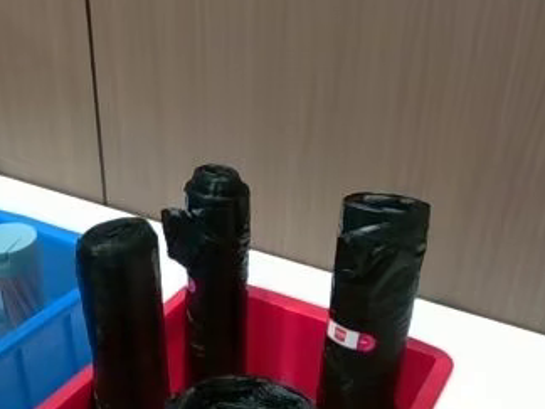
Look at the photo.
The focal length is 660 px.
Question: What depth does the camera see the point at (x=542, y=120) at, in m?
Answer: About 0.489 m.

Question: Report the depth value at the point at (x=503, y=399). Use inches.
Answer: Roughly 18.7 in from the viewpoint.

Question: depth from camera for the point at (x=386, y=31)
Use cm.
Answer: It's 51.3 cm away.

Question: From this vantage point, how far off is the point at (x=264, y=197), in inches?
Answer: 24.4 in.

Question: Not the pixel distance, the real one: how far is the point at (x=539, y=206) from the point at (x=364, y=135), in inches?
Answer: They're about 5.4 in apart.

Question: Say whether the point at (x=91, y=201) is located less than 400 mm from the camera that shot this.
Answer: nope

